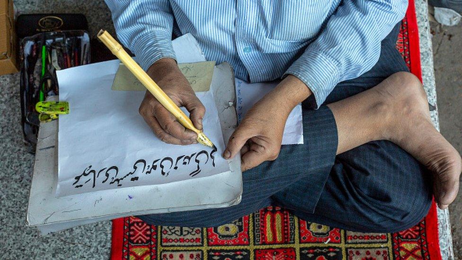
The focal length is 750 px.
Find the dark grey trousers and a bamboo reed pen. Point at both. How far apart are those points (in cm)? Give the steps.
Dark grey trousers: pixel (330, 176), depth ≈ 138.9 cm
Bamboo reed pen: pixel (151, 85), depth ≈ 106.1 cm
Gap across the image ≈ 33.3 cm
Depth gap = 138.9 - 106.1 = 32.8 cm
Distance = sqrt(gap across the image^2 + depth gap^2) = sqrt(33.3^2 + 32.8^2) = 46.7 cm
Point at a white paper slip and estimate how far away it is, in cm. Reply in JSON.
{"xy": [123, 138], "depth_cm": 121.7}
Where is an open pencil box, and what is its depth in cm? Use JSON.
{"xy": [45, 70], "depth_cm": 156.6}
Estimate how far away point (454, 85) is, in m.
1.752
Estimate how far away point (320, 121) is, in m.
1.313
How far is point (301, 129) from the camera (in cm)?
126.6
